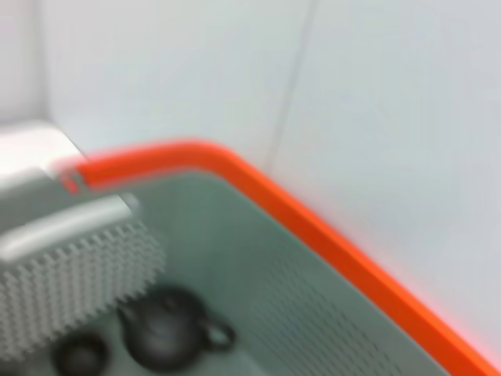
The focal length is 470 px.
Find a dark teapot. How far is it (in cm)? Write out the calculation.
Position in the image: (167, 327)
Edge pixels: (126, 347), (207, 313)
Size in pixels = sqrt((207 - 126)**2 + (347 - 313)**2) = 88 px
True size ~ 7.7 cm
Distance = focal length * true size / size in pixels = 470 * 7.7 / 88 = 41.1 cm
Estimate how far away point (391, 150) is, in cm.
32.3
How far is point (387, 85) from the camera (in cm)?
31.1
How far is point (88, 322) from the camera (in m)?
0.432
